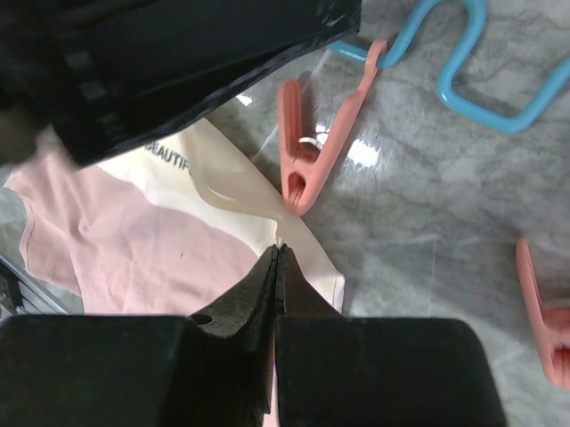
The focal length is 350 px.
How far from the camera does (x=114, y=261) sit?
27.6cm

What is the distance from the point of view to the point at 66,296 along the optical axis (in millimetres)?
364

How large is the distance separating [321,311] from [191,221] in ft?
0.50

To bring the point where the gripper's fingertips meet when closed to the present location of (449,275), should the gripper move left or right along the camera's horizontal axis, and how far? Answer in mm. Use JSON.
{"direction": "right", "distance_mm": 72}

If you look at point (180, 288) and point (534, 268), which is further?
point (180, 288)

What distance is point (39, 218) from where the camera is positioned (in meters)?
0.32

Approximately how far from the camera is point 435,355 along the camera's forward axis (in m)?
0.03

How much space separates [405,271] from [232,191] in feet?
0.30

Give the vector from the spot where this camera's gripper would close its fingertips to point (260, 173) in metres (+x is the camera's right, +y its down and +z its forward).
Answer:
(-0.010, -0.037, 0.027)

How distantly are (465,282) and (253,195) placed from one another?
4.02 inches

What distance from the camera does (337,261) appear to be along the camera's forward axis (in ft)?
0.57

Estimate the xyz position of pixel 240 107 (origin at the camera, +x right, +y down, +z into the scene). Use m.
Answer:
(-0.025, -0.051, 0.170)

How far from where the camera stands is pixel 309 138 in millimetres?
155

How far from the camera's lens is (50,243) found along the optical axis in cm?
31.9

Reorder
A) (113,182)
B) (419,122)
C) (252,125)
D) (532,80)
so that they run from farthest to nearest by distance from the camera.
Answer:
(113,182) > (252,125) > (419,122) > (532,80)

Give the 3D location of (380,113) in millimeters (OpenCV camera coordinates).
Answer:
(35, -39, 138)

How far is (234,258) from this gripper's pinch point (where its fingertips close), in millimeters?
65

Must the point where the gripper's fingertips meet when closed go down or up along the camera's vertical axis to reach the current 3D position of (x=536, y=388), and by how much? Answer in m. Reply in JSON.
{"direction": "down", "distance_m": 0.056}

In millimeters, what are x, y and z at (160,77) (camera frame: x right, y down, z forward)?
(-28, -29, 75)

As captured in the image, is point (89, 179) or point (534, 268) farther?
point (89, 179)

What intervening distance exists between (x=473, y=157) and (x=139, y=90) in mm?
113

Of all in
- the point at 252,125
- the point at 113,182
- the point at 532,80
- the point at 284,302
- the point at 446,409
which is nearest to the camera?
the point at 446,409

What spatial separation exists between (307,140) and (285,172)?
17 millimetres

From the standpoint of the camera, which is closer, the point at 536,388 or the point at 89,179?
the point at 536,388

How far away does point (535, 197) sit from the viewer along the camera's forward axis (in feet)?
0.40

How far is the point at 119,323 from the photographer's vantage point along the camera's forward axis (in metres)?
0.03
